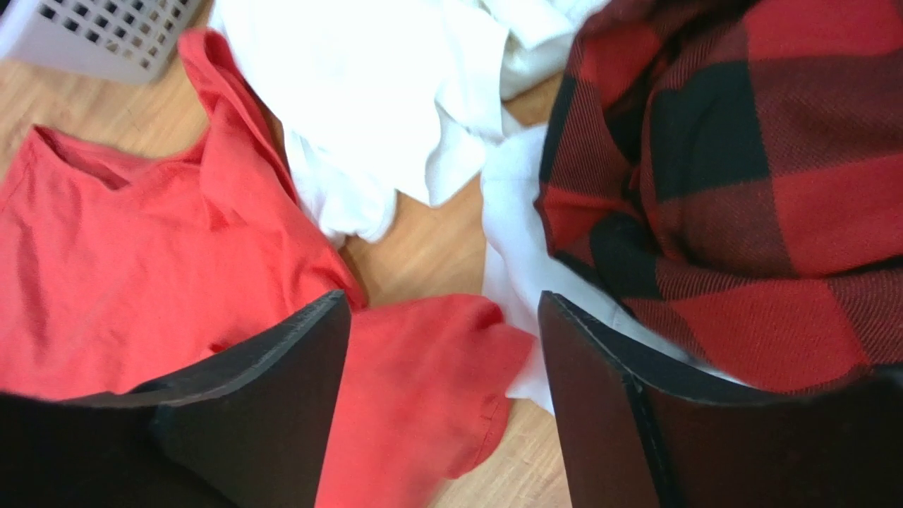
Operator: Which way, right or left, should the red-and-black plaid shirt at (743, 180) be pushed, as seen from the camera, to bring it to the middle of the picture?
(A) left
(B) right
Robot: A
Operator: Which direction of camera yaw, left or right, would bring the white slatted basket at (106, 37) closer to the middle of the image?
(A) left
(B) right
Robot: A
